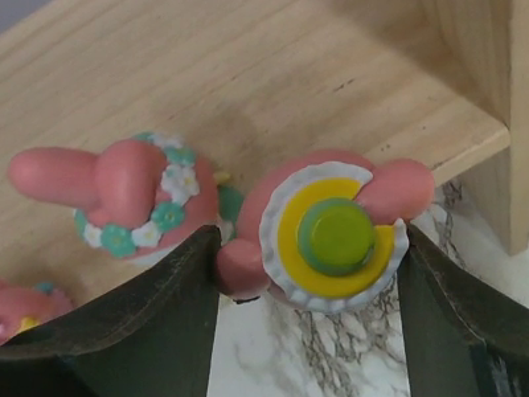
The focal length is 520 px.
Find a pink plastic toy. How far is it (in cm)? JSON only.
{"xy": [320, 240], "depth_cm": 10.9}
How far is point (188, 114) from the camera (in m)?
0.224
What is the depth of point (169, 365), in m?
0.097
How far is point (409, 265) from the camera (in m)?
0.125
